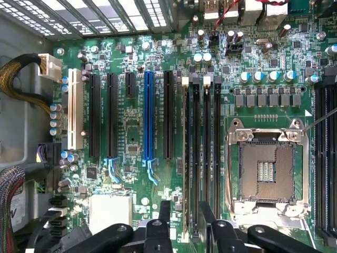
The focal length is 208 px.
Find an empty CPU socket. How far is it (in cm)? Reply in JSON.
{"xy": [266, 168], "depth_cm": 20.1}
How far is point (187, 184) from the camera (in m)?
0.212
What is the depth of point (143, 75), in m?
0.223
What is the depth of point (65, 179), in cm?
23.5
